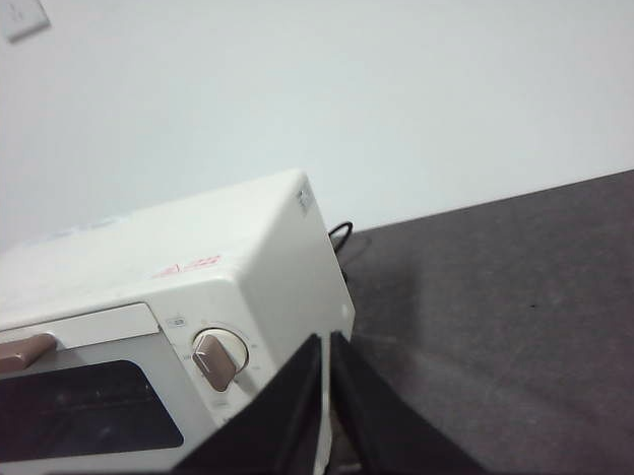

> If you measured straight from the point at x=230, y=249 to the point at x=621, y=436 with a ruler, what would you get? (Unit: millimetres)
Roughly 303 mm
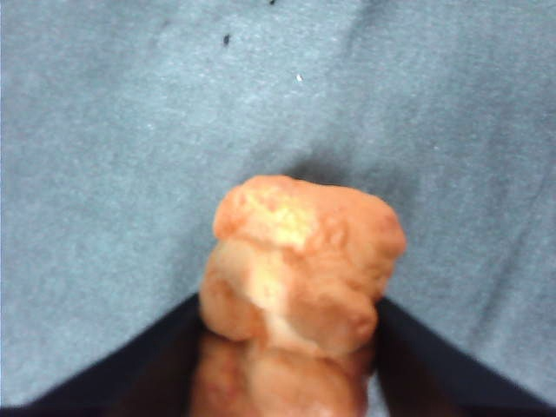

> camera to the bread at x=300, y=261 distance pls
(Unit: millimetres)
Roughly 93 mm
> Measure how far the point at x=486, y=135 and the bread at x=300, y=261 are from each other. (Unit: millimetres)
Roughly 95 mm
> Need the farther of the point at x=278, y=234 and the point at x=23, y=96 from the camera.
The point at x=23, y=96
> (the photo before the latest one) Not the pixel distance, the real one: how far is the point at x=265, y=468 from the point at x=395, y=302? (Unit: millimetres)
Roughly 506 mm
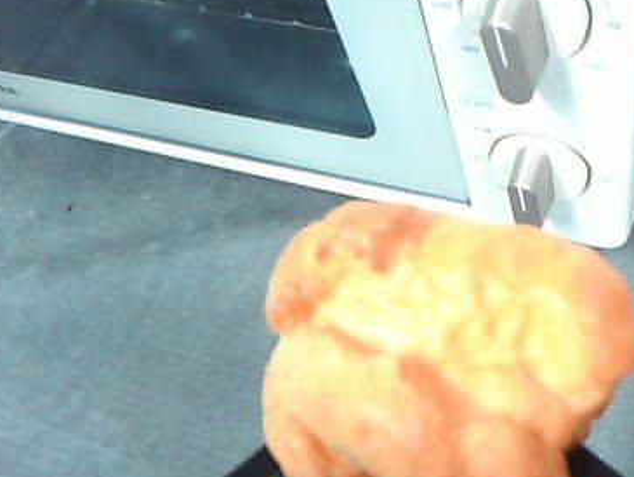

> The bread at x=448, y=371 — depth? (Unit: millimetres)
Roughly 88 mm
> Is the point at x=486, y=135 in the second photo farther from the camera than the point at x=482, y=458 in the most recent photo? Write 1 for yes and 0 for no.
1
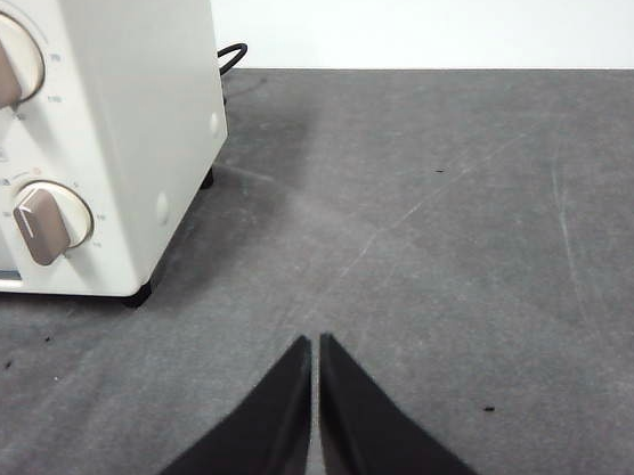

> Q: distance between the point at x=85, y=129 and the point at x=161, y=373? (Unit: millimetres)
Roughly 128 mm
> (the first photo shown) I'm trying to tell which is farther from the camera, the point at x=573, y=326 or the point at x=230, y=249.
The point at x=573, y=326
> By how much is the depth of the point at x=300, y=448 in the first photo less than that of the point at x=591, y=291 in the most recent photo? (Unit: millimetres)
228 mm
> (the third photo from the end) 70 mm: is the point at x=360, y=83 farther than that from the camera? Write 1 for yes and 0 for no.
1
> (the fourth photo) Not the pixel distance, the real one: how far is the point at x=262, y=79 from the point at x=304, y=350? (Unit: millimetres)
Roughly 596 mm
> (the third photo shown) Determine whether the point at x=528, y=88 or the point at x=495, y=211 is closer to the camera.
The point at x=528, y=88
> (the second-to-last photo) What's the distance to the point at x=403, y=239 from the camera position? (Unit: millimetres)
Roughly 96 mm
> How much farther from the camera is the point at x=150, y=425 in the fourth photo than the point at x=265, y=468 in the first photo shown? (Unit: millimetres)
175 mm
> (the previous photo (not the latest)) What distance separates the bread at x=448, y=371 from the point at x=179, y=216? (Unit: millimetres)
Roughly 339 mm
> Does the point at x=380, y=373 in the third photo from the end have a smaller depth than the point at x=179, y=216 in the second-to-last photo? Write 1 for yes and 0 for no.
1
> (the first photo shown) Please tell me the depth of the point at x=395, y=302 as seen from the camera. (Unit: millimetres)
Roughly 560 mm
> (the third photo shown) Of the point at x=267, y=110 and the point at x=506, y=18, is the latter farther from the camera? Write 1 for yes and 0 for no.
0
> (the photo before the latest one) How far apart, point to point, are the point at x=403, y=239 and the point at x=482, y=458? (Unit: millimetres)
Roughly 28 mm
